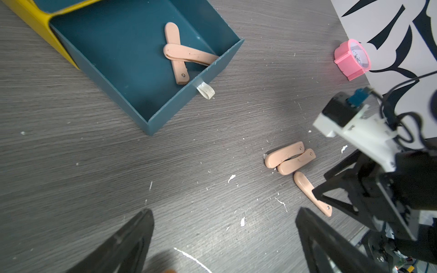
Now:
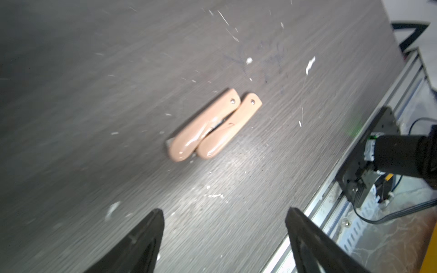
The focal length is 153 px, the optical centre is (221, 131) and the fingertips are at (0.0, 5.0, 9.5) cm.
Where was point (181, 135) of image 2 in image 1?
[273, 154]
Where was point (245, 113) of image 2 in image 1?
[306, 158]
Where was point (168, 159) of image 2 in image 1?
[263, 164]
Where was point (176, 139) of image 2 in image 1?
[271, 155]
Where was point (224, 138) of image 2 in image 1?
[293, 167]
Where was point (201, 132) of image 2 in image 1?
[282, 157]
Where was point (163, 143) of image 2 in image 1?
[262, 154]
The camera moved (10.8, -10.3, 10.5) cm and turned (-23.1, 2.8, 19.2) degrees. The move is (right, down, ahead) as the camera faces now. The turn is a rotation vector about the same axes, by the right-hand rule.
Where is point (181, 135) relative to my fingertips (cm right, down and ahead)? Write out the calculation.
Same point in image 1: (273, 154)
Lens distortion: small
Corrected for the turn = (273, 154) rotated by (23.1, -2.8, -19.2) degrees = (261, 75)
Parallax in x = 261 - 181 = 80 px
Pixels from centre = 261 - 221 = 40 px
Depth = (focal length × move right - pixels from centre × move ahead) / parallax = (153 × 10.8 - 40 × 10.5) / 80 = (1652.4 - 420) / 80 = 1232.4 / 80 = 15.4 cm
Right of the camera = (x - centre x) × depth / focal length = (181 - 221) × 15.4 / 153 = -4.0 cm
Down from the camera = (y - centre y) × depth / focal length = (135 - 131) × 15.4 / 153 = 0.4 cm
From the fingertips = (right, down, depth) - fingertips = (-4.0, 0.4, 15.4) - (0.0, 5.0, 9.5) = (-4.0, -4.6, 5.9) cm
If I closed now, would that point be between the fingertips? no
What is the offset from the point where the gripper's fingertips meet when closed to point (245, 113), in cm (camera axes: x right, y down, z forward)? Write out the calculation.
Same point in image 1: (306, 158)
Lens distortion: small
Corrected for the turn = (306, 158) rotated by (23.1, -2.8, -19.2) degrees = (294, 67)
Parallax in x = 294 - 245 = 49 px
Pixels from centre = 294 - 221 = 73 px
Depth = (focal length × move right - pixels from centre × move ahead) / parallax = (153 × 10.8 - 73 × 10.5) / 49 = (1652.4 - 766.5) / 49 = 885.9 / 49 = 18.1 cm
Right of the camera = (x - centre x) × depth / focal length = (245 - 221) × 18.1 / 153 = 2.8 cm
Down from the camera = (y - centre y) × depth / focal length = (113 - 131) × 18.1 / 153 = -2.1 cm
From the fingertips = (right, down, depth) - fingertips = (2.8, -2.1, 18.1) - (0.0, 5.0, 9.5) = (2.8, -7.1, 8.6) cm
If I closed now, would that point be between the fingertips? no
